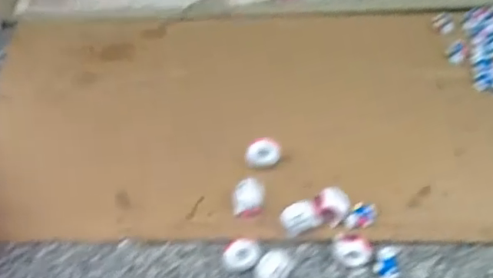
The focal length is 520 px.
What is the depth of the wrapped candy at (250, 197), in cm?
39.4
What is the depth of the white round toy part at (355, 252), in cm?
37.2
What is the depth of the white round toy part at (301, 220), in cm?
38.6
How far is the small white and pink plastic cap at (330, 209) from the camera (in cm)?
39.0
